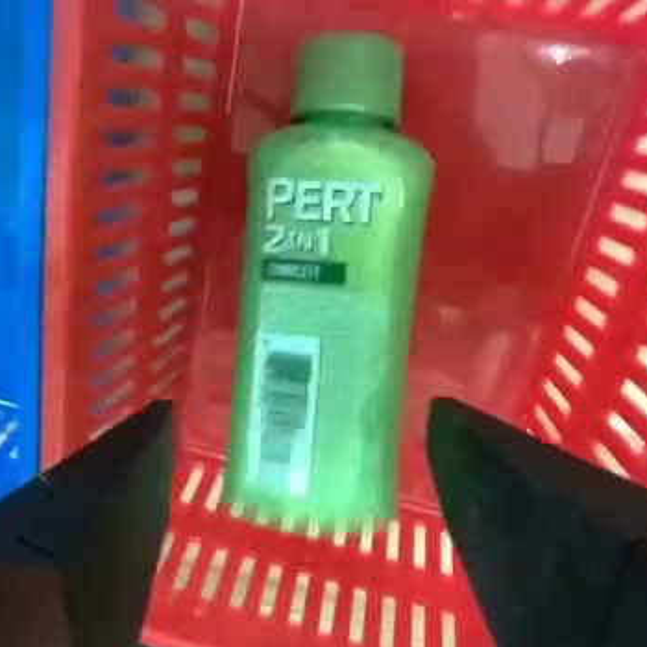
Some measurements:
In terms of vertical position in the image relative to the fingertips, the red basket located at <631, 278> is further up.
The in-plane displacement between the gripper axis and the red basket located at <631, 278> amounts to 0.064 meters right and 0.023 meters up.
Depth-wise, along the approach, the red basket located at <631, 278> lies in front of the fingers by 0.020 meters.
